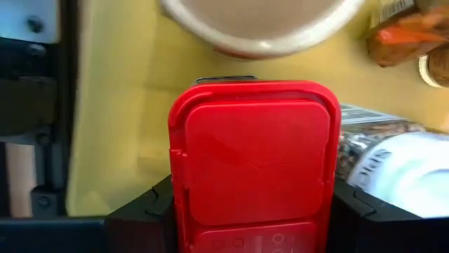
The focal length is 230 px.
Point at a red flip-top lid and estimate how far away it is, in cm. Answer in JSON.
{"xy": [252, 154], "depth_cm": 6.2}
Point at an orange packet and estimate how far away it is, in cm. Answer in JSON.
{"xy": [407, 35], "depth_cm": 13.2}
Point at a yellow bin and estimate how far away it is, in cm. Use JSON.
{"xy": [120, 105], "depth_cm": 17.1}
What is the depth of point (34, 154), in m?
0.153
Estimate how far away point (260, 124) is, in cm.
6.0
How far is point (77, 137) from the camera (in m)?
0.171
